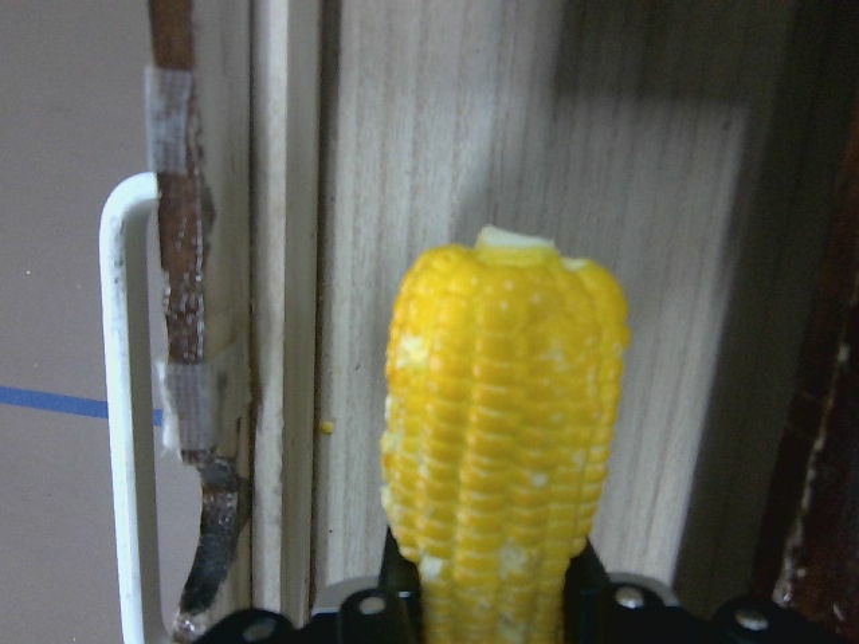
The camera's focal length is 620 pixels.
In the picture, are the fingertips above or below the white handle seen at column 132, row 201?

below

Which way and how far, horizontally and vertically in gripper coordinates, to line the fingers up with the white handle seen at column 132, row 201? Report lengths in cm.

9.4 cm to the left, then 8.9 cm up

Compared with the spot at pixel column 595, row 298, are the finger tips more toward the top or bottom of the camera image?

bottom

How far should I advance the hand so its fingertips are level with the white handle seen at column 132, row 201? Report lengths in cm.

1.7 cm

